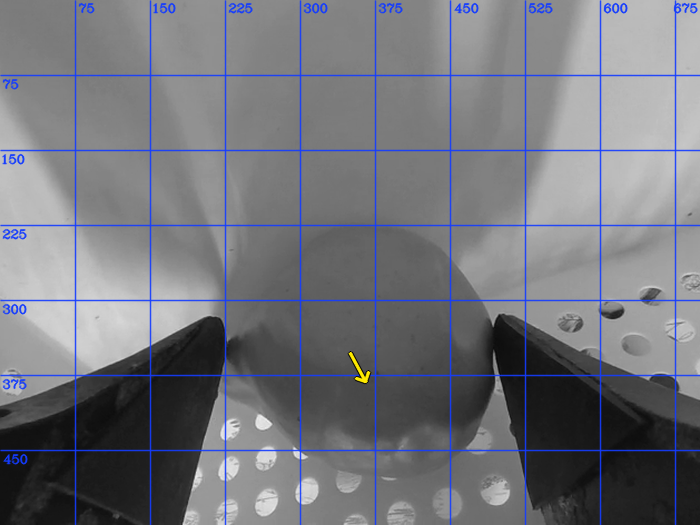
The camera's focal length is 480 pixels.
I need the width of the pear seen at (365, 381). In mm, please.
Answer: 68
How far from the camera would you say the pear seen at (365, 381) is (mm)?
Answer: 119
